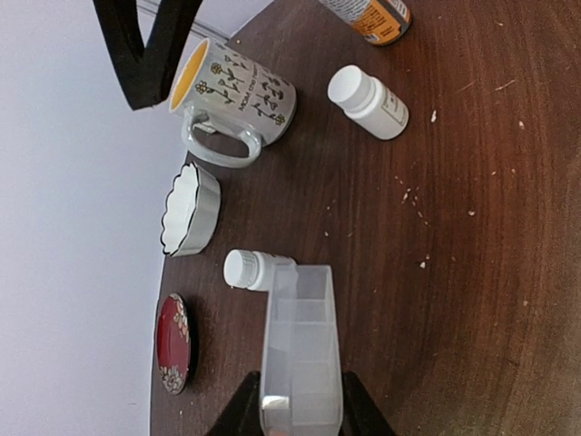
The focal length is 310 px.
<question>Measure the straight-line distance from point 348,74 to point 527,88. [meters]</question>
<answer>The distance is about 0.118 meters.</answer>
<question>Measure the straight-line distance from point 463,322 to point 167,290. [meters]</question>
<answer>The distance is about 0.500 meters.</answer>
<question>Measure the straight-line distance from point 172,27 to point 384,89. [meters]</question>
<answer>The distance is about 0.151 meters.</answer>
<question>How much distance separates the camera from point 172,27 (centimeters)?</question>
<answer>Its depth is about 7.1 centimeters.</answer>
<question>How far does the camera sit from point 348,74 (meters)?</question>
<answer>Depth: 0.180 meters.</answer>
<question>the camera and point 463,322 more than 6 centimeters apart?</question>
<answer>Yes</answer>
